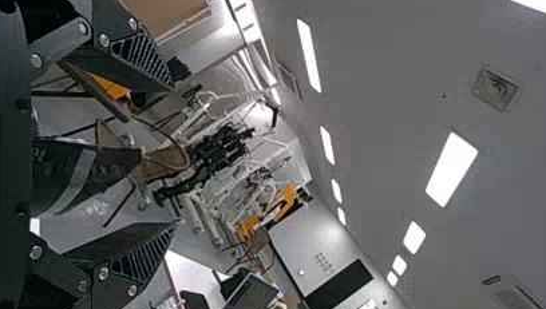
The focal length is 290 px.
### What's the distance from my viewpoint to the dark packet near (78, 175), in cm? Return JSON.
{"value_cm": 16.9}

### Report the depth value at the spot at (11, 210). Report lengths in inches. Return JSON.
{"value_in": 3.3}

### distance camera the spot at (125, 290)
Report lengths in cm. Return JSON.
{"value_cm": 12.8}

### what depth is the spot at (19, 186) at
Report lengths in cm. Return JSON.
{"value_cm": 8.5}

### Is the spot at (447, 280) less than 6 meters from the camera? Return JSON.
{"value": true}

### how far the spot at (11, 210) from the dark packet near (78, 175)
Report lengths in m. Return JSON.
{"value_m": 0.095}

